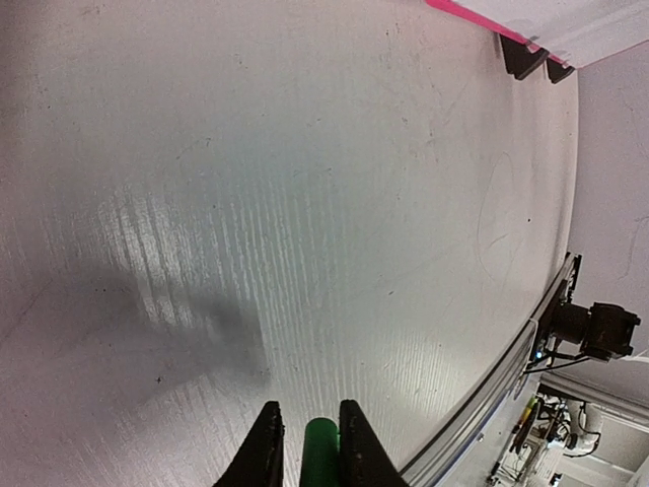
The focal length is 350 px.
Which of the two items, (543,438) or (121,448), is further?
(543,438)

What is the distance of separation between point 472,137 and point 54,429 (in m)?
0.236

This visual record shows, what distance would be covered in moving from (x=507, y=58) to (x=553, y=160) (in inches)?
8.93

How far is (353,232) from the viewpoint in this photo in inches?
5.24

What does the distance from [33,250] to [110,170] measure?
0.027 m

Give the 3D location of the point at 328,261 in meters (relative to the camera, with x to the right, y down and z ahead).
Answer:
(0.004, 0.009, 0.127)

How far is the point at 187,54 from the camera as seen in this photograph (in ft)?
0.257

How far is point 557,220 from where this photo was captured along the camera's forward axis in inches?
16.81

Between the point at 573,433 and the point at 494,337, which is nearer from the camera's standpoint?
the point at 494,337

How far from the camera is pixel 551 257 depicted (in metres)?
0.440

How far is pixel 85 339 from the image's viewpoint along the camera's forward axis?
75mm

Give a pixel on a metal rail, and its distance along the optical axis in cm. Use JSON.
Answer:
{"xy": [507, 365], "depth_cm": 34.8}

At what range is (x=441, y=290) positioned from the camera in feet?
0.640

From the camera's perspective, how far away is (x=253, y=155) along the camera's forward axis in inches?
3.88

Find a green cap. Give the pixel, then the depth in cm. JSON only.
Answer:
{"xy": [320, 451], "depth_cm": 8.1}

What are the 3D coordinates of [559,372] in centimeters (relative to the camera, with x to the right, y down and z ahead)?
(58.3, 32.4, 64.1)

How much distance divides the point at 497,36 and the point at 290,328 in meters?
0.236

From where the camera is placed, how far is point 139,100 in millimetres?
74

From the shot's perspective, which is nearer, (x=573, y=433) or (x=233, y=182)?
(x=233, y=182)
